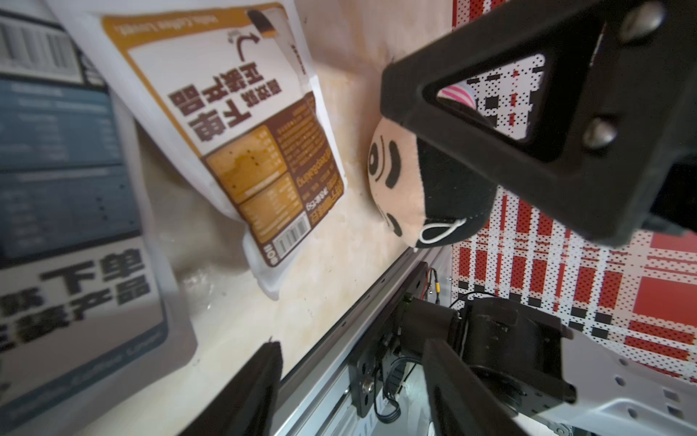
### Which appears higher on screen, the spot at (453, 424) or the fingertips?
The fingertips.

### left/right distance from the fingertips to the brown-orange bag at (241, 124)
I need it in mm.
Left by 43 millimeters.

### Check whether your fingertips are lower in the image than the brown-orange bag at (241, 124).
Yes.

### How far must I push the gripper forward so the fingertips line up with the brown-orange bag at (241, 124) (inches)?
Approx. 1.4 inches.

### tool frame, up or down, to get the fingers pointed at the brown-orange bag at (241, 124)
Up.

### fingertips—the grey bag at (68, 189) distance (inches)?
Approx. 3.9 inches.

